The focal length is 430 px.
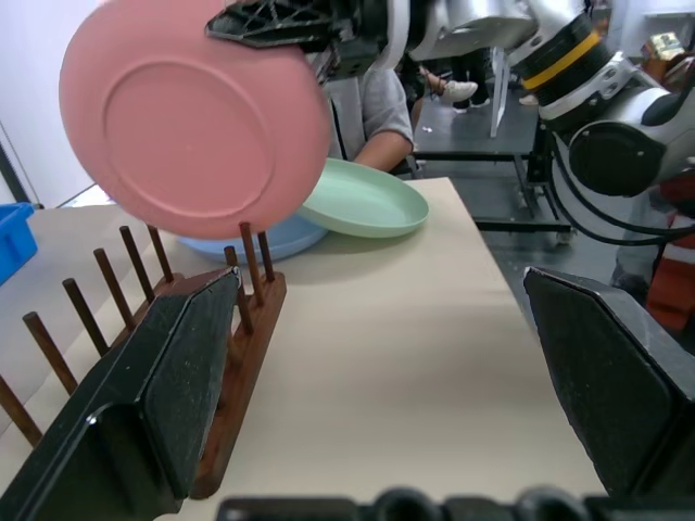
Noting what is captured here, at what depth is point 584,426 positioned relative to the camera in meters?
0.079

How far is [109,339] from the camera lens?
0.369 m

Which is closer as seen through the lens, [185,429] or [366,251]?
[185,429]

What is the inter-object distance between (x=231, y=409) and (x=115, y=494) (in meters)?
0.239

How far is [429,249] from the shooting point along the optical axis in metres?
0.476

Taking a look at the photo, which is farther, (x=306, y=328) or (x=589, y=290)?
(x=306, y=328)

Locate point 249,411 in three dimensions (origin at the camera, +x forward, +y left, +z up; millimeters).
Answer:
(300, 69, -105)

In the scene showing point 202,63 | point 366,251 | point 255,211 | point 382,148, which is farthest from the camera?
point 382,148

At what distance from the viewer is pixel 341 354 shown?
1.119 ft

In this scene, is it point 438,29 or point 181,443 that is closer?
point 181,443

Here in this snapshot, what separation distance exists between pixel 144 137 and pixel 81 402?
279mm

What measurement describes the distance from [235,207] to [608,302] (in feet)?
0.983

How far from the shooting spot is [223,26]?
0.254 m

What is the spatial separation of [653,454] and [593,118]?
0.324 metres

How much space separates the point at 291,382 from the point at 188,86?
217mm

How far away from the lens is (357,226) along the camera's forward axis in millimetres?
463

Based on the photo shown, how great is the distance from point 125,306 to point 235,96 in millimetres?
193

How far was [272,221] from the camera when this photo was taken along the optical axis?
0.358 meters

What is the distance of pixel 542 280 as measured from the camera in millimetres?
98

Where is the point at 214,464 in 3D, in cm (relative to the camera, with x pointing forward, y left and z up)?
(25.2, 7.9, -12.0)

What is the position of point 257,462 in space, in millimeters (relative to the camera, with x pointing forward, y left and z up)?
(266, 56, -125)

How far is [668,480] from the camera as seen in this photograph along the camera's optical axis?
6.3cm

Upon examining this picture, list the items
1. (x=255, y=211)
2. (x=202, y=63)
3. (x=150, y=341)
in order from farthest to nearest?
(x=255, y=211) > (x=202, y=63) > (x=150, y=341)
